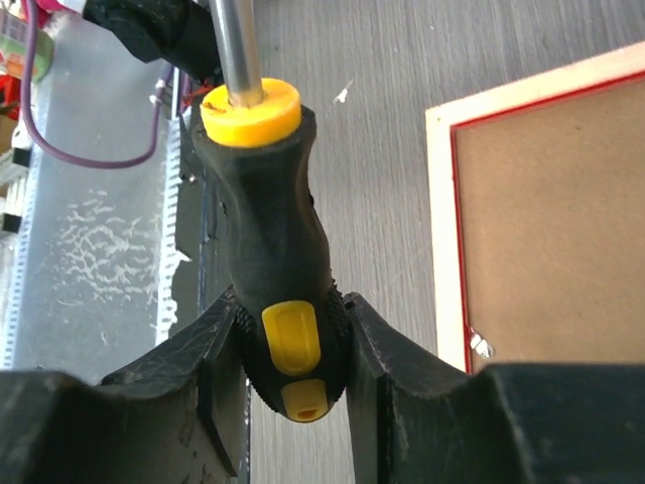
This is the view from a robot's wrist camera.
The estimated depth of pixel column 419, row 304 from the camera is 0.29 meters.
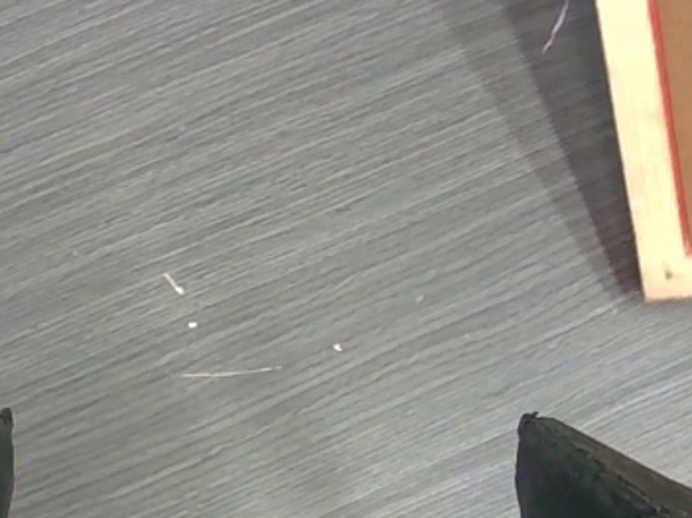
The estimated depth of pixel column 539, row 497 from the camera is 0.14 meters.
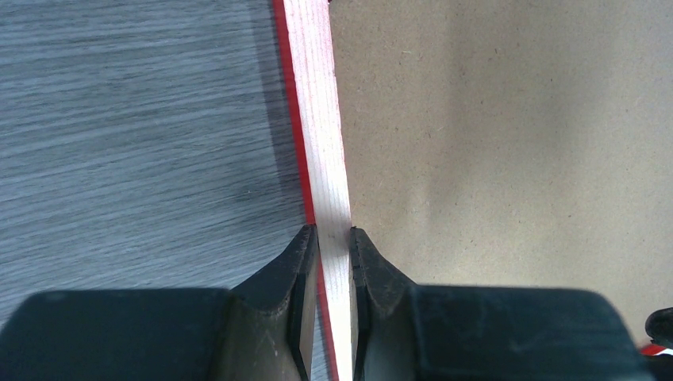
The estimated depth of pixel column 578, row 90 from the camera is 0.18 meters.
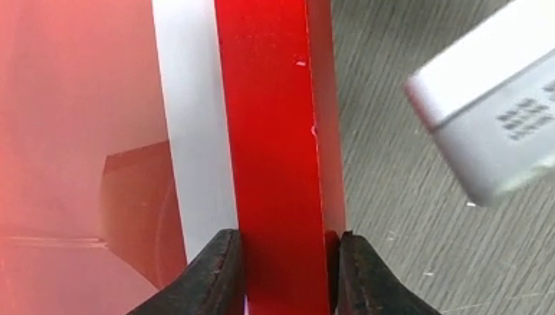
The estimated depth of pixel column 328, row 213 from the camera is 0.13 meters.
